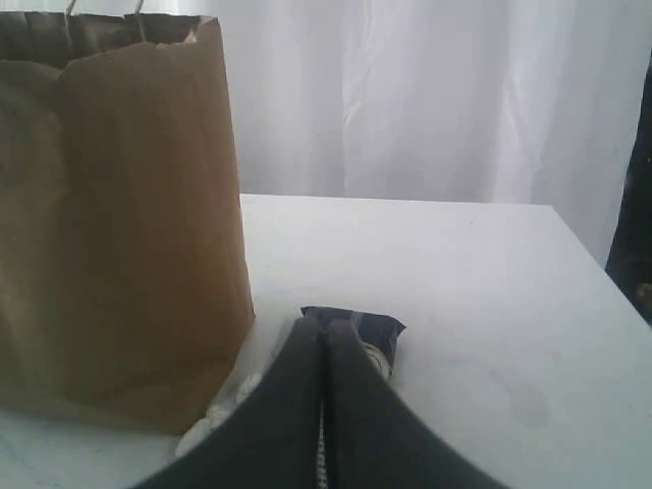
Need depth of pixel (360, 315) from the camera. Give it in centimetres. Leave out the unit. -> 43.3
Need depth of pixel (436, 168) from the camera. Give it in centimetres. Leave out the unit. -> 79.0
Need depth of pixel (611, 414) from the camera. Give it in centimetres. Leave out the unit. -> 37.2
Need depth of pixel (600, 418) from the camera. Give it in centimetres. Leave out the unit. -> 36.8
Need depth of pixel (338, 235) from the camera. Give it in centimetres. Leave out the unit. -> 63.7
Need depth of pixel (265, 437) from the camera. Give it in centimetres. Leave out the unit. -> 7.0
